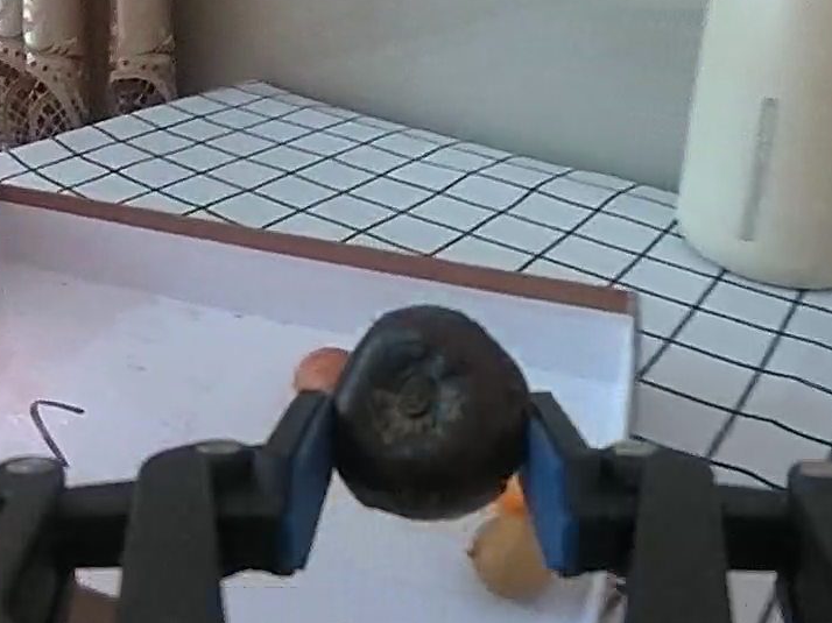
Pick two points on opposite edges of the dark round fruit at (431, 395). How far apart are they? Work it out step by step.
Actual size ≈ 3.5 cm
Opposite edges: (429, 519), (434, 307)
Size in the image = sqrt((434 - 429)^2 + (519 - 307)^2) = 212 px
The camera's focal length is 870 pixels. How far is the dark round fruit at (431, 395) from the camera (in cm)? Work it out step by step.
Depth = focal length * actual size / size in the image = 870 * 3.5 / 212 = 14.4 cm
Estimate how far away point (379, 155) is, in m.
0.628
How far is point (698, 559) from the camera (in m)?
0.071
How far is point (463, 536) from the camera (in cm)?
27.9
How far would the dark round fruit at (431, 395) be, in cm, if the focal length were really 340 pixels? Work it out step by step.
Depth = focal length * actual size / size in the image = 340 * 3.5 / 212 = 5.6 cm
